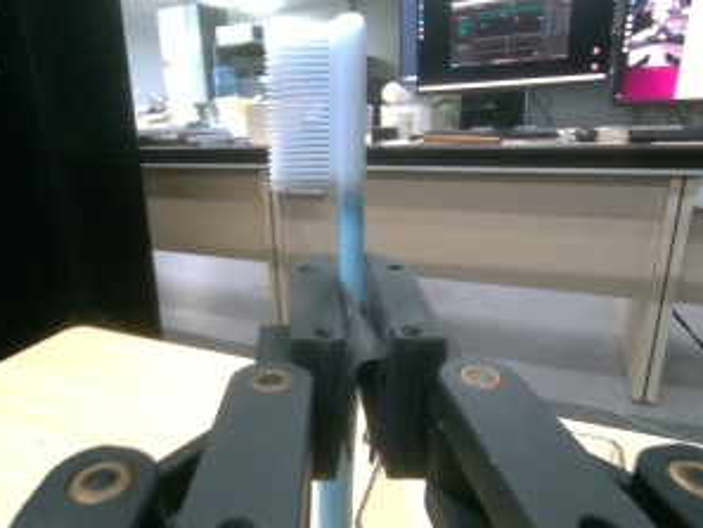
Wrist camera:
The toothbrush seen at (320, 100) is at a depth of 93 millimeters.
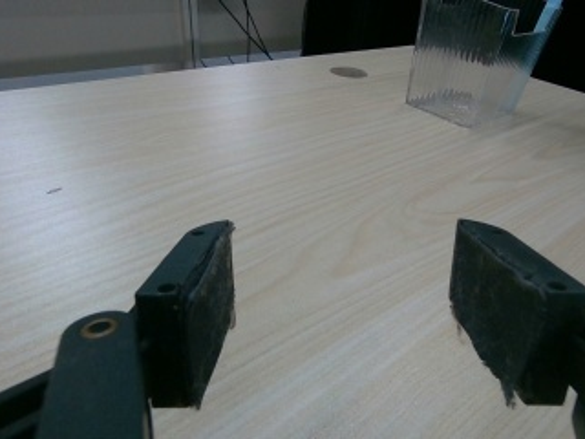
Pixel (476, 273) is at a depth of 88 millimeters.
